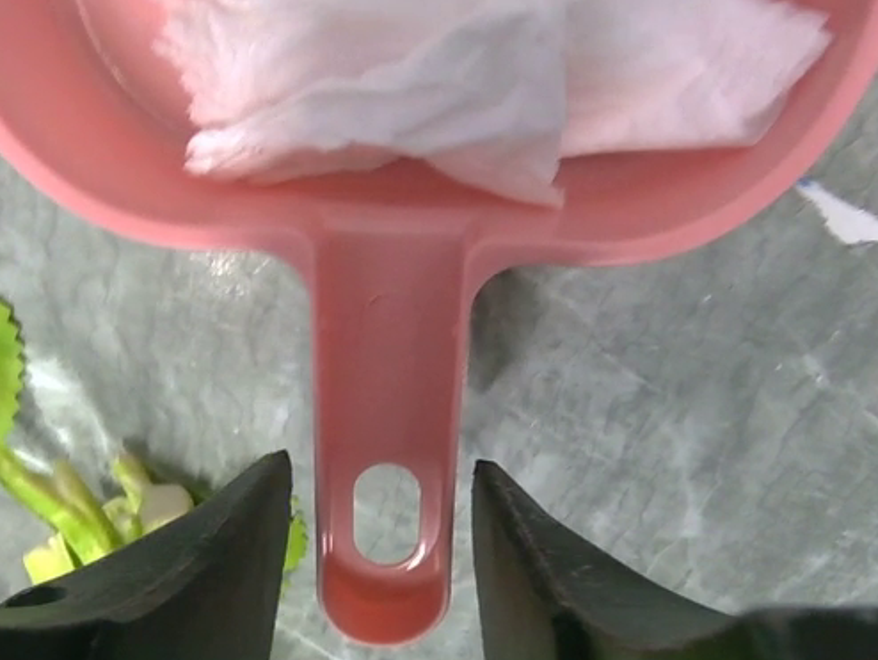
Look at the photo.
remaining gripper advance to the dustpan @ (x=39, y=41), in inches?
1.4 in
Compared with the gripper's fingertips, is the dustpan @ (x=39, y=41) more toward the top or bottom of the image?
Top
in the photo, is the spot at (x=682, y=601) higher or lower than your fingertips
Lower
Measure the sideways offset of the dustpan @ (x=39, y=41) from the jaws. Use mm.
56 mm left
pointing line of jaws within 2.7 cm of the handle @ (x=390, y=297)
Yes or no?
No
